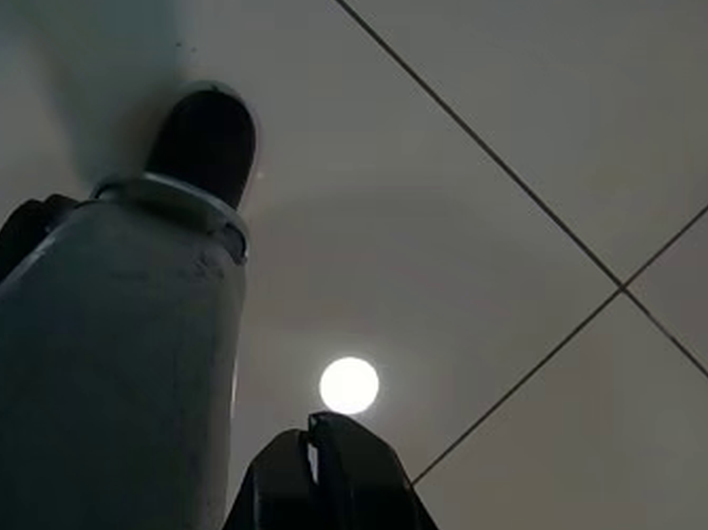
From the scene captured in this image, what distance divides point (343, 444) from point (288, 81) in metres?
0.512

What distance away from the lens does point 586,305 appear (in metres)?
0.651

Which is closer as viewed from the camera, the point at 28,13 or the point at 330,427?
the point at 330,427

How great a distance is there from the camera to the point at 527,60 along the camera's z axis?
597mm

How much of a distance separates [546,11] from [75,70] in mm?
312

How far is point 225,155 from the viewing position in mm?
561

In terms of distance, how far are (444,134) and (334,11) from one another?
0.363ft

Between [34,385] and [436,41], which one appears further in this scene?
[436,41]

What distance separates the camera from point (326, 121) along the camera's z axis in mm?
592

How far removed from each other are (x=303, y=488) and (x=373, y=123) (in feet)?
1.716

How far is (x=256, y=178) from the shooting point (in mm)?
592

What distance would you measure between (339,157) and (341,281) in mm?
88

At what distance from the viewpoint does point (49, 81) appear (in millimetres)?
564

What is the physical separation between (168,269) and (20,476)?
0.115 m

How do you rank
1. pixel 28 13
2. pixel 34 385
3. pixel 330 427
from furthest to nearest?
pixel 28 13, pixel 34 385, pixel 330 427

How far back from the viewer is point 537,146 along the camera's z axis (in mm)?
611

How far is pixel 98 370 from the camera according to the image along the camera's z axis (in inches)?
5.78

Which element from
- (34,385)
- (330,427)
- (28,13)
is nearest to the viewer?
(330,427)

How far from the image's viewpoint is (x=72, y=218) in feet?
1.131

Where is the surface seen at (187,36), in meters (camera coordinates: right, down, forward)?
(-0.111, -0.151, 0.568)

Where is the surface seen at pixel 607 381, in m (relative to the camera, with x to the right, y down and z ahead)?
(0.188, 0.088, 0.669)

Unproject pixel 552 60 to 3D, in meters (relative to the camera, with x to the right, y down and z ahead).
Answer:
(0.128, -0.134, 0.598)

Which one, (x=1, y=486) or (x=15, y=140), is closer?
(x=1, y=486)
